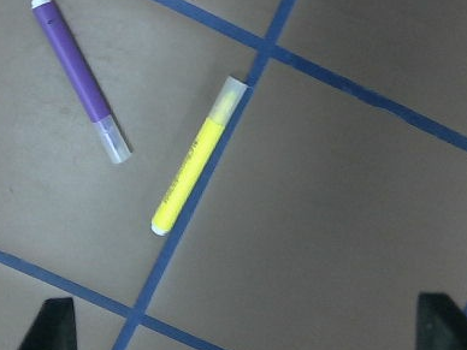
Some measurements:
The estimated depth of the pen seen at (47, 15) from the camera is 39.3 centimeters.
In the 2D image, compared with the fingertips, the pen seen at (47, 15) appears higher.
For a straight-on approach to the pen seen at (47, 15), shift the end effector 12.0 centimeters to the left and 9.7 centimeters up.
